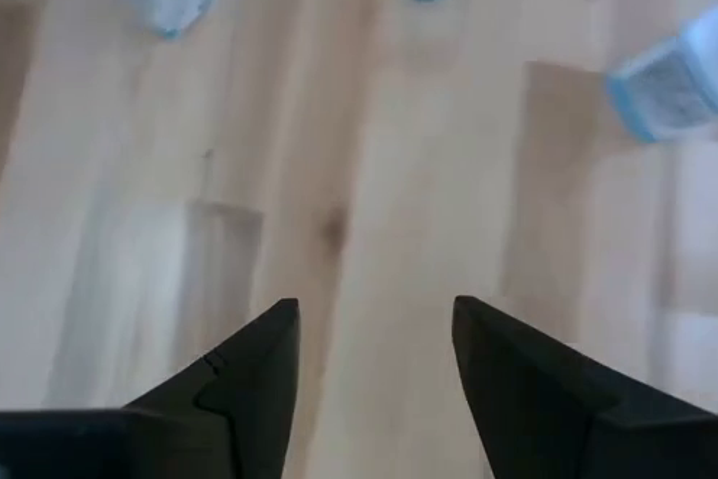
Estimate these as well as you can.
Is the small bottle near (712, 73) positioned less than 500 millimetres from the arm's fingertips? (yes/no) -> Yes.
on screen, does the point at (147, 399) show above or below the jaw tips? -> Below.
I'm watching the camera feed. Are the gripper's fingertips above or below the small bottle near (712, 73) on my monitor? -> Below.
